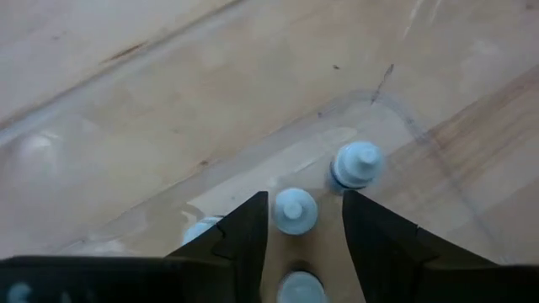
Find: distance between gripper tips and the pale-capped food coloring bottle at (294, 209).
0.7 centimetres
